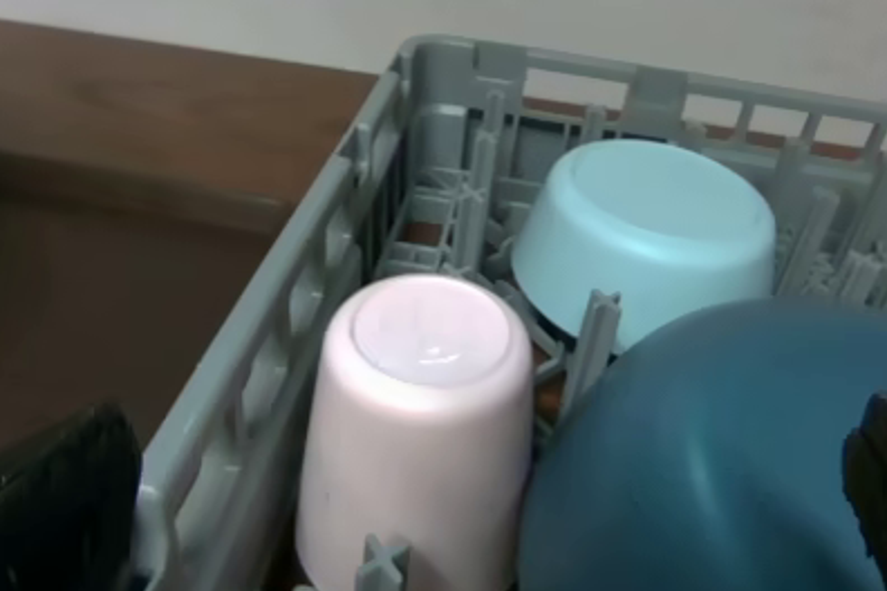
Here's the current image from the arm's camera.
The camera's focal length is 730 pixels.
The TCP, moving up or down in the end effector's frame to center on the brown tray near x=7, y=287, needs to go 112 millimeters down.
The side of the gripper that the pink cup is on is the left.
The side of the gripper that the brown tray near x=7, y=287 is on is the left.
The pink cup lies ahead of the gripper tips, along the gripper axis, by 69 millimeters.
